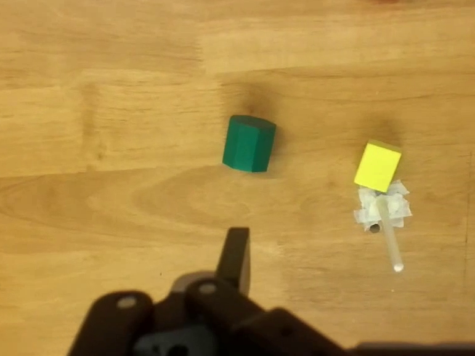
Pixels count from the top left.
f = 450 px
Which direction, right or left, would a robot push the yellow cube at (x=380, y=154) to get it to the green faceted block at (x=251, y=130)?
(A) right
(B) left
-> B
Is the yellow cube at (x=380, y=154) too wide to fit between the fingers when they open to 50 millimetres?
(A) No
(B) Yes
-> A
